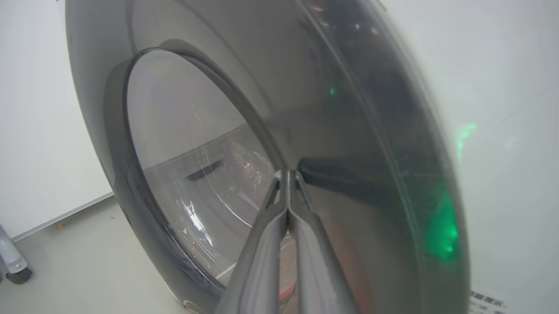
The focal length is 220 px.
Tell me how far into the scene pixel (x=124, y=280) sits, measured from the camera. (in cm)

59.0

